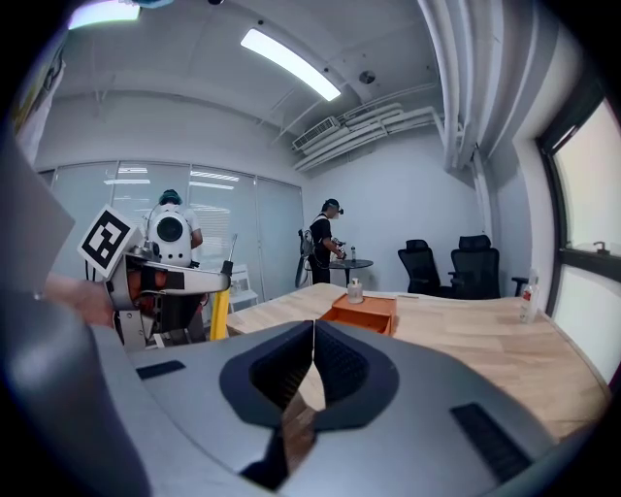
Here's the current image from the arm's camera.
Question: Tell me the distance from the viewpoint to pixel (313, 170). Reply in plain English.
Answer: Pixel (313, 170) lies at roughly 3.12 meters from the camera.

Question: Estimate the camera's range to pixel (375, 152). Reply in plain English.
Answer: The camera sees pixel (375, 152) at a depth of 2.18 meters.

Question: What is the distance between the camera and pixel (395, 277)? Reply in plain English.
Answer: The depth of pixel (395, 277) is 2.16 meters.

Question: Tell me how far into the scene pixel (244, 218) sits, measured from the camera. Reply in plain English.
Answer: Pixel (244, 218) is at a depth of 2.22 meters.

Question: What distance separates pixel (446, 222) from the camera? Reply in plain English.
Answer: The camera is separated from pixel (446, 222) by 1.59 meters.

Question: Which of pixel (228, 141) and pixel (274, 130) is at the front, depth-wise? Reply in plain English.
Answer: Of pixel (228, 141) and pixel (274, 130), the lower depth value goes to pixel (228, 141).

